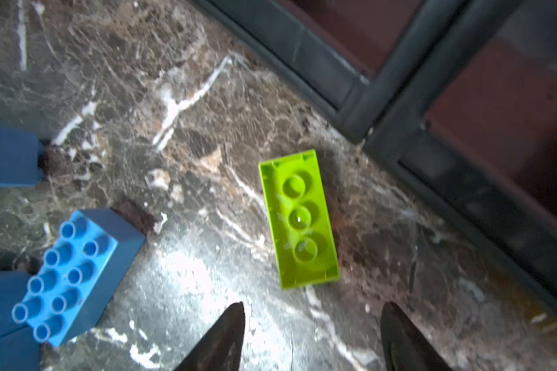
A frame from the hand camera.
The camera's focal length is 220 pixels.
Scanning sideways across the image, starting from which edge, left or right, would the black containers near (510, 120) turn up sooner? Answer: right
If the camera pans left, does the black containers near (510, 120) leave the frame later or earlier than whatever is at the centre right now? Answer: earlier
